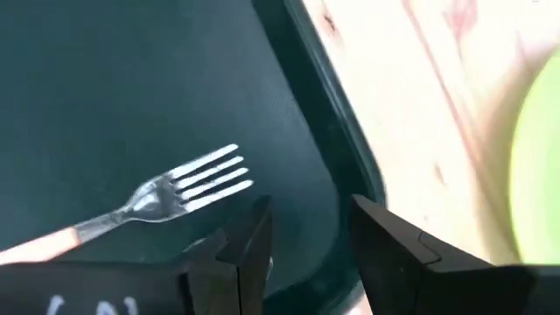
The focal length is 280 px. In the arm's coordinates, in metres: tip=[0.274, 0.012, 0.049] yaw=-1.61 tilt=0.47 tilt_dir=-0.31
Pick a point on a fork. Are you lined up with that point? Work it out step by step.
Fork: pixel (188, 188)
Going straight down, the gripper lands at: (287, 200)
Error right in the picture ≈ -0.056 m
Error up in the picture ≈ 0.007 m
Picture right, in the arm's axes = (cos(yaw), sin(yaw)) = (cos(-1.61), sin(-1.61)) = (-0.039, -0.999)
Picture up, in the arm's axes = (-sin(yaw), cos(yaw)) = (0.999, -0.039)
Move = error right × picture right + error up × picture up = -0.056 × (-0.039, -0.999) + 0.007 × (0.999, -0.039) = (0.009, 0.056) m
Target = tip + move = (0.274, 0.012) + (0.009, 0.056) = (0.283, 0.068) m
Distance to move = √(0.009² + 0.056²) = 0.057 m
Lined up (within 0.02 m)? 0.057 ≥ 0.02, so no
